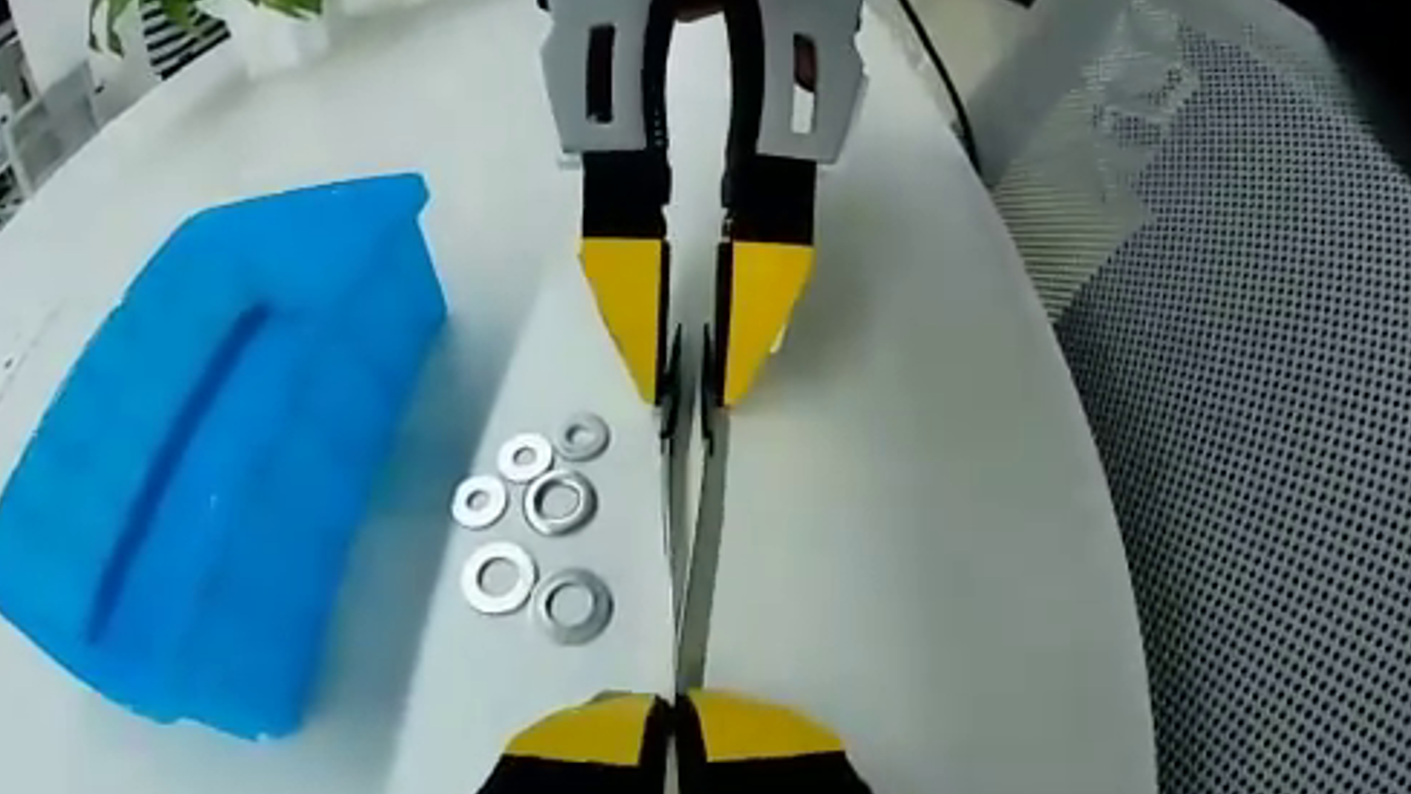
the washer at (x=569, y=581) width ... 0.7 inches
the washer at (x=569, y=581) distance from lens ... 5.6 inches
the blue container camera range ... 6.2 inches
